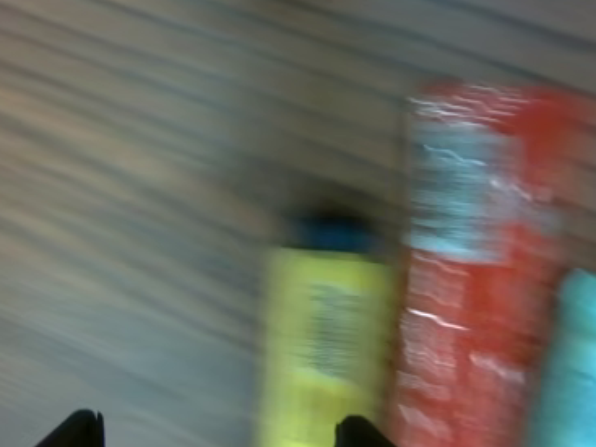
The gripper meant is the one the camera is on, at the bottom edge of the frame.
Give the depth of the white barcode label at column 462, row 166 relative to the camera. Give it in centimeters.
about 13.5 cm
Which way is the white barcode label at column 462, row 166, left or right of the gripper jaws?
right
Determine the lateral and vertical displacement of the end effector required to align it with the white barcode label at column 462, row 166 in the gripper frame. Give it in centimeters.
right: 6.1 cm; up: 3.4 cm
